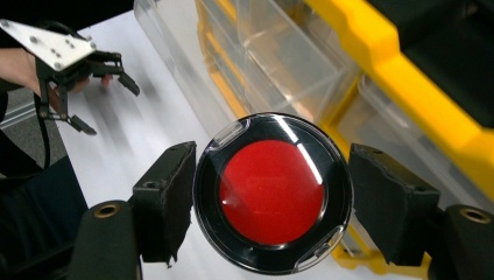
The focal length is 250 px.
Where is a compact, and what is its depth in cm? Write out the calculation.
Location: (273, 194)
Edge pixels: (193, 194), (352, 194)
Apparent size = 352 − 193 = 159 px
Physical size ≈ 5.0 cm
Distance from the camera = focal length × physical size ÷ apparent size = 250 × 5.0 ÷ 159 = 7.9 cm
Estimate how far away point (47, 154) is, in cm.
63.3
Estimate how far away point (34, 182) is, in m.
0.502
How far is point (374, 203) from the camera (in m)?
0.079
